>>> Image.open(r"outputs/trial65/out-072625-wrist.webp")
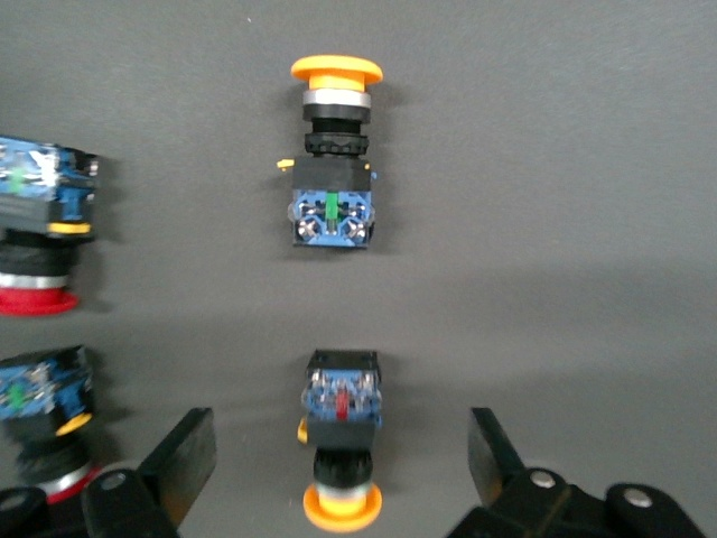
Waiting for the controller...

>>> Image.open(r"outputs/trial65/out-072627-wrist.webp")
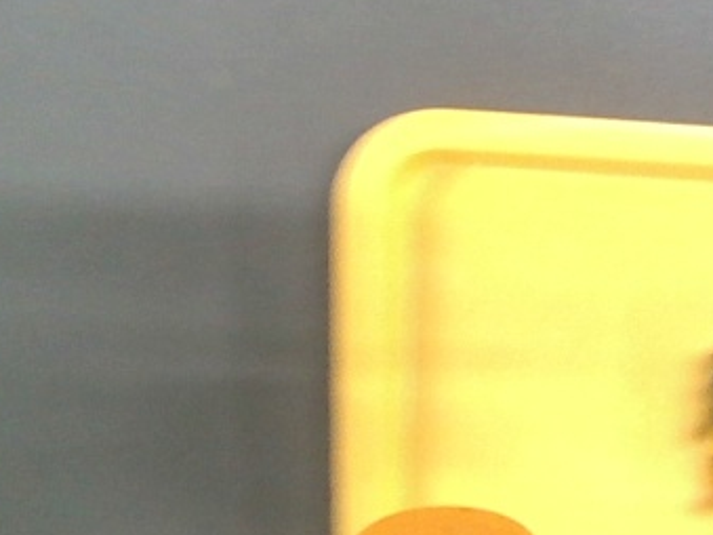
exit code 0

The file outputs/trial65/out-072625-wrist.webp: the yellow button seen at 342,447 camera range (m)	0.205
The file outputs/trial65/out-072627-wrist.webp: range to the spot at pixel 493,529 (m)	0.159
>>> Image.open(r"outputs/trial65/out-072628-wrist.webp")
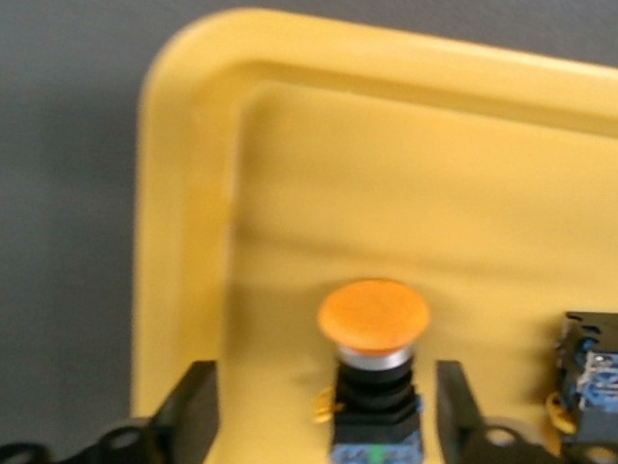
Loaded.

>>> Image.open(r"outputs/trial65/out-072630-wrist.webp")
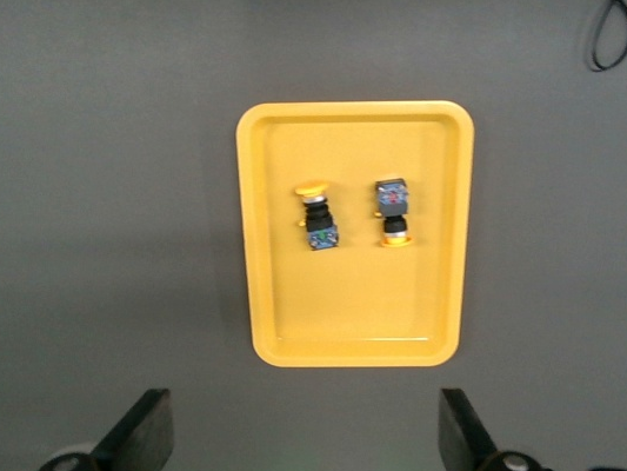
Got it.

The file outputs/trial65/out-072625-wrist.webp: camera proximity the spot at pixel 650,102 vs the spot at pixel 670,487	spot at pixel 650,102
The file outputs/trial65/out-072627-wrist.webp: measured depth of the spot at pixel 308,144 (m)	0.337
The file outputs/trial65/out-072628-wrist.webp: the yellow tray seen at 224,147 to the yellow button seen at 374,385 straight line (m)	0.100
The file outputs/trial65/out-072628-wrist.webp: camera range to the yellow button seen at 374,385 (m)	0.192
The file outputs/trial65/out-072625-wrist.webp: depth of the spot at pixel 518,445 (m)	0.231
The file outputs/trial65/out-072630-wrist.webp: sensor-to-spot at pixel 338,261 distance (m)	0.581
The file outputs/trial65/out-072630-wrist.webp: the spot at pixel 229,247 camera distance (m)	0.586
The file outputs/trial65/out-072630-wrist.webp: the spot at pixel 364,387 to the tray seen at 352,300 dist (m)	0.136
